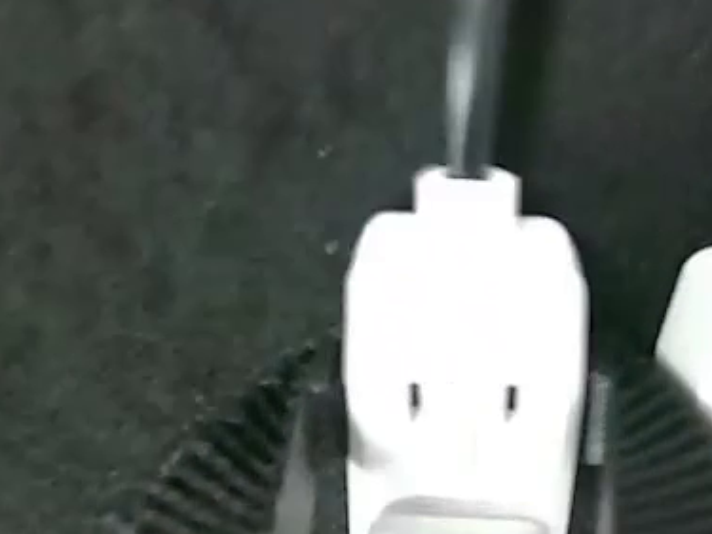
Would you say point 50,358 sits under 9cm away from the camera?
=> Nope
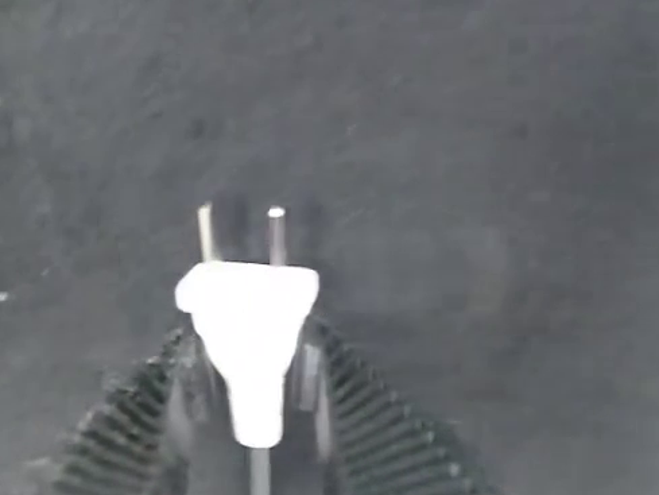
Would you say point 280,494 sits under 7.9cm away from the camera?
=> Nope
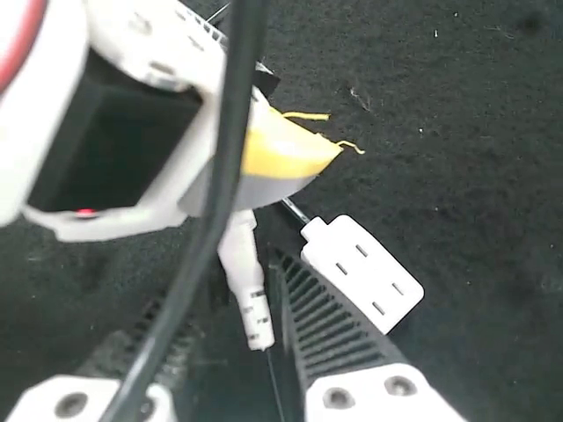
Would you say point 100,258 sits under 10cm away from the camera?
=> Nope
